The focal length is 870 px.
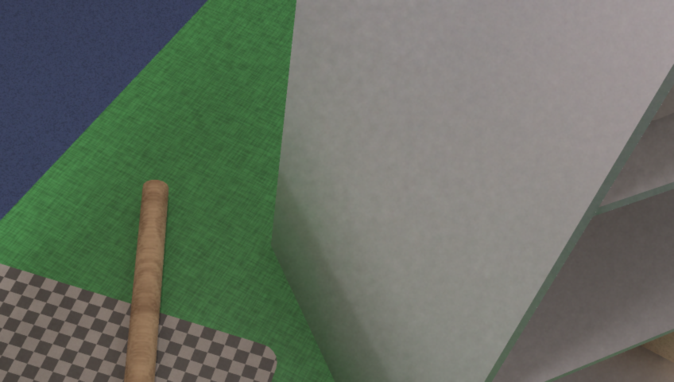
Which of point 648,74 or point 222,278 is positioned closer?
point 648,74

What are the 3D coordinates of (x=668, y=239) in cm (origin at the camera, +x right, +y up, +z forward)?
(23.6, -3.5, 62.1)

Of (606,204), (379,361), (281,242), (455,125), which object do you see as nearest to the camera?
(606,204)

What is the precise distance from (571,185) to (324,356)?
44.8cm

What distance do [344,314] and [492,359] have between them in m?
0.23

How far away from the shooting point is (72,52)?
2.17 metres

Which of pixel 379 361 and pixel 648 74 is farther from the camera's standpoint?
pixel 379 361

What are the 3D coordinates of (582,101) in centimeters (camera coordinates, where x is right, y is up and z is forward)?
(9.5, 3.5, 33.7)

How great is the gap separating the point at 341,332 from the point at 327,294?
0.03 m

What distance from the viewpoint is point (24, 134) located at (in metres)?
2.00

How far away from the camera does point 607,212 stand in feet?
2.07

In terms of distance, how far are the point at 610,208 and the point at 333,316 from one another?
380 millimetres

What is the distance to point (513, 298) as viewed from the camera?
42.9cm

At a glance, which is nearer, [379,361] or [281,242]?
[379,361]

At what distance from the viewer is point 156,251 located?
2.592ft

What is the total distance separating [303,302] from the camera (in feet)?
2.58

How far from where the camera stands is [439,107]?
0.45m

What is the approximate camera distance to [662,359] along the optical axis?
80.6 centimetres

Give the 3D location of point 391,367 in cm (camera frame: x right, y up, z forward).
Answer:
(3.9, -12.5, 61.8)

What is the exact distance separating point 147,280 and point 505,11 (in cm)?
49.1

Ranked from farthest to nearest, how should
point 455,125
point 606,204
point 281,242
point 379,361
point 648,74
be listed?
point 281,242
point 379,361
point 455,125
point 606,204
point 648,74

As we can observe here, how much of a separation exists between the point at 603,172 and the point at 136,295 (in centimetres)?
51.7

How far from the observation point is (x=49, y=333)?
29.77 inches
